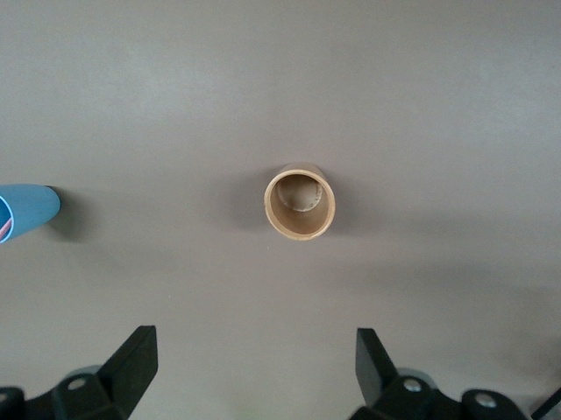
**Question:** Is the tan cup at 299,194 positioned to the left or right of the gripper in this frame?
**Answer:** right

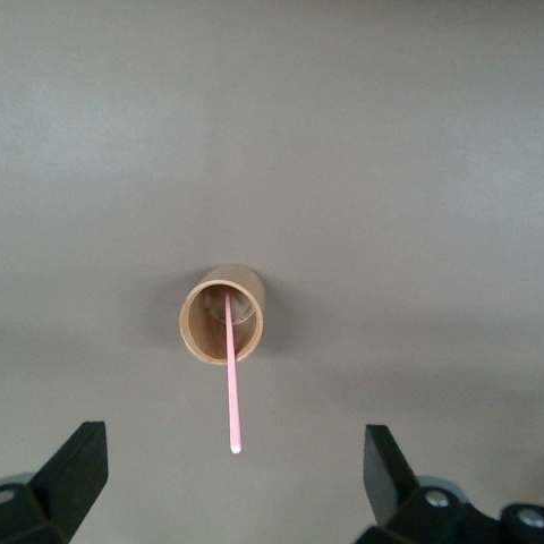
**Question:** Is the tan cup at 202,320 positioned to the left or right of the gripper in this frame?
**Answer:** left

